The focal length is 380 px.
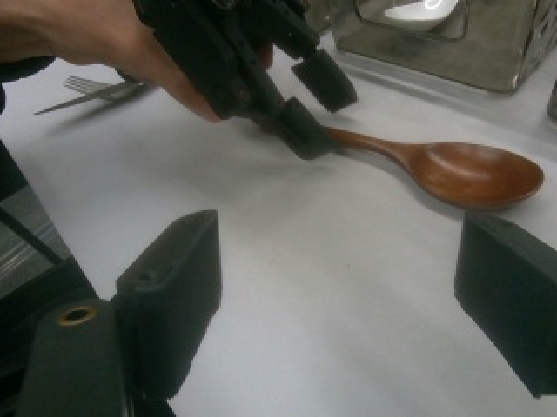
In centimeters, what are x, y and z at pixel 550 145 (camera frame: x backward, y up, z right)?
(-19.9, 3.5, 15.1)

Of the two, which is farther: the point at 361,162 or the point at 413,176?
the point at 361,162

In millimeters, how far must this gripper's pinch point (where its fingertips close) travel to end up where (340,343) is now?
80

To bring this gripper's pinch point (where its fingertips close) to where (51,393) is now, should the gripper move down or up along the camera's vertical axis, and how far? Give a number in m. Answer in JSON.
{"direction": "down", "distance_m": 0.018}

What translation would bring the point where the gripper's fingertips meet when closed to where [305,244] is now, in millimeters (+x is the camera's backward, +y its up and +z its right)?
(-95, -13, -1)

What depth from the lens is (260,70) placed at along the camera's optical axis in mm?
191

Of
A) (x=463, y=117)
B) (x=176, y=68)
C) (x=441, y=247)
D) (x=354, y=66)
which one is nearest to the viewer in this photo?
(x=441, y=247)

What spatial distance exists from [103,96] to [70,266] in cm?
16.9

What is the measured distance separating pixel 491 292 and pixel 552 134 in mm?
172

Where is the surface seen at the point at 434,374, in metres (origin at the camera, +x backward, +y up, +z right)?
(-0.150, -0.068, 0.064)

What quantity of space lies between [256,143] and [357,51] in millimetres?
113

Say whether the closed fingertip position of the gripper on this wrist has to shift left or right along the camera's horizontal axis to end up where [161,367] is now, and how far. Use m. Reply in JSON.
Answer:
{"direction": "left", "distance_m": 0.038}

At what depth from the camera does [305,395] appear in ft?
0.526

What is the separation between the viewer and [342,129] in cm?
24.1

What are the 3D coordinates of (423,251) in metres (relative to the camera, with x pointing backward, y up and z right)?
(-0.184, -0.021, 0.072)

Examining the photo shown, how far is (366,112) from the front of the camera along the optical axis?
0.846ft

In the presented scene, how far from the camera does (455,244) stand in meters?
0.181

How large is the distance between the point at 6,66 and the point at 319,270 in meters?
0.226

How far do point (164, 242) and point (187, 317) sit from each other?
17 mm

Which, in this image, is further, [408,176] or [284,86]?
[284,86]

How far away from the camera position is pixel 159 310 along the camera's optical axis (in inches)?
2.64

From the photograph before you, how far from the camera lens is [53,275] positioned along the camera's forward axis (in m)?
0.387

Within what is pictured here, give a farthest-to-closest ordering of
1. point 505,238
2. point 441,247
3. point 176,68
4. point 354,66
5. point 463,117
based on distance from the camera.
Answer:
1. point 354,66
2. point 463,117
3. point 176,68
4. point 441,247
5. point 505,238

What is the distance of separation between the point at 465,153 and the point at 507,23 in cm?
7.7

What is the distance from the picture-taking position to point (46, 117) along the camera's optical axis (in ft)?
1.237

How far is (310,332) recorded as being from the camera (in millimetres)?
176

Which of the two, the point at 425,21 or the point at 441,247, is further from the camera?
the point at 425,21
